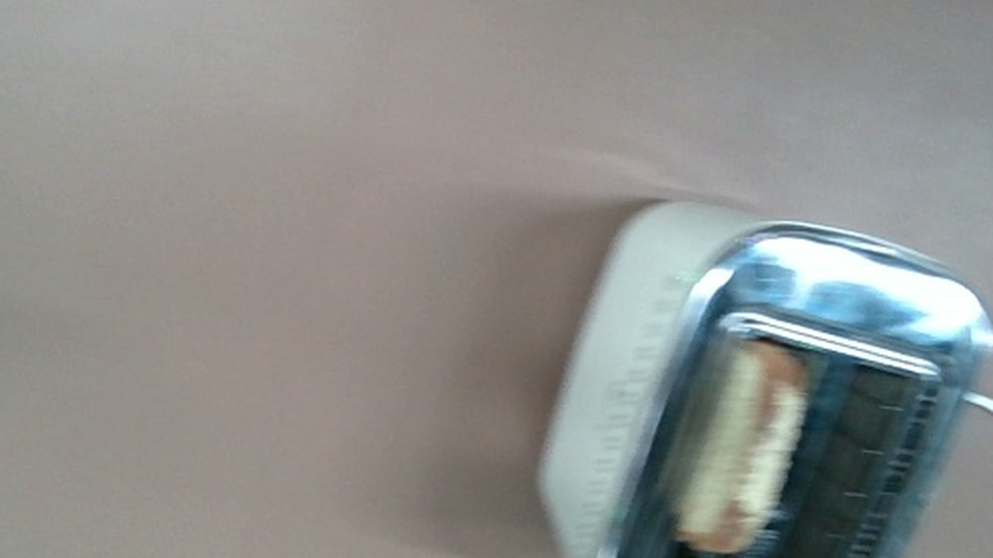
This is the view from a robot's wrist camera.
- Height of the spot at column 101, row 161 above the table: 0.000 m
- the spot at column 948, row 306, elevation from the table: 0.174 m
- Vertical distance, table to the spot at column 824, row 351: 0.175 m
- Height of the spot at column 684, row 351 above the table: 0.174 m
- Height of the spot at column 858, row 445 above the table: 0.153 m
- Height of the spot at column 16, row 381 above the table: 0.000 m
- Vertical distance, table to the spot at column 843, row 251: 0.174 m
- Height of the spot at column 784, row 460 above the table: 0.170 m
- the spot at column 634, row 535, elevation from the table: 0.171 m
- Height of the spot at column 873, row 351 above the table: 0.176 m
